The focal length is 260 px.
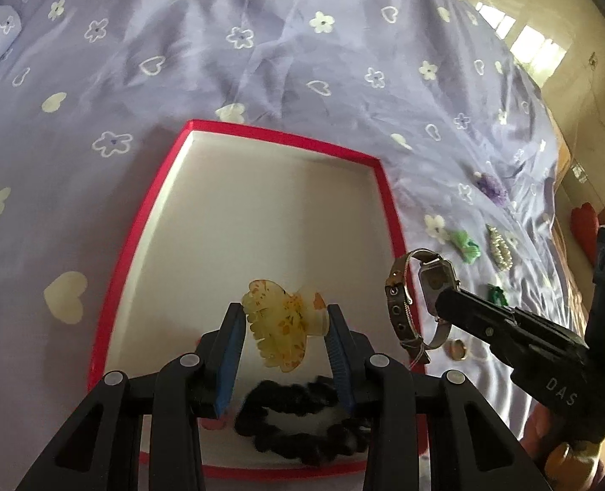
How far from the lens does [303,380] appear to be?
0.14 meters

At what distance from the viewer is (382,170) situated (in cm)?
27.0

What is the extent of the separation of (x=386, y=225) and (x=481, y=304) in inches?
5.31

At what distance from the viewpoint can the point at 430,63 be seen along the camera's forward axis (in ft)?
1.31

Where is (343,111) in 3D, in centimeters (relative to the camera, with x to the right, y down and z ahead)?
(6.0, -18.8, 33.4)

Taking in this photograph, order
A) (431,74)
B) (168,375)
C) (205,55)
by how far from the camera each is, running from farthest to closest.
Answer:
(431,74) > (205,55) > (168,375)

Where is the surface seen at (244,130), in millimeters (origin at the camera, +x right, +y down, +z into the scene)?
(-58, -119, 249)

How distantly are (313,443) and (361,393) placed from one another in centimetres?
9.2

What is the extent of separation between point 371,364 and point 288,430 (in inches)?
3.72

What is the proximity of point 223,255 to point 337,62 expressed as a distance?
15.13 inches

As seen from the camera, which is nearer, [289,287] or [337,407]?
[337,407]

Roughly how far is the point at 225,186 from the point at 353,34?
0.38 meters

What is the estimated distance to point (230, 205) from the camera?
219 mm

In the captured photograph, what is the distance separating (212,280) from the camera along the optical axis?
180 millimetres

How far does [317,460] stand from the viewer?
11.8 centimetres

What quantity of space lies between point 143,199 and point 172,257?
4.9 cm

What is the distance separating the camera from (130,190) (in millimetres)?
183

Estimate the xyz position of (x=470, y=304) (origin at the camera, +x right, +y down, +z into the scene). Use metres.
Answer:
(0.097, 0.033, 0.125)

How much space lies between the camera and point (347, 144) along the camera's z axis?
1.022 ft

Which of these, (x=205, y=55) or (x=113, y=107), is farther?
(x=205, y=55)

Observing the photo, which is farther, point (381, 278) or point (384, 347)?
point (381, 278)

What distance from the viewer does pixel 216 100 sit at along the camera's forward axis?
0.921 feet

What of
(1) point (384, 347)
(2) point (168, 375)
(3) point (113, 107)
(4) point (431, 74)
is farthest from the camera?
(4) point (431, 74)
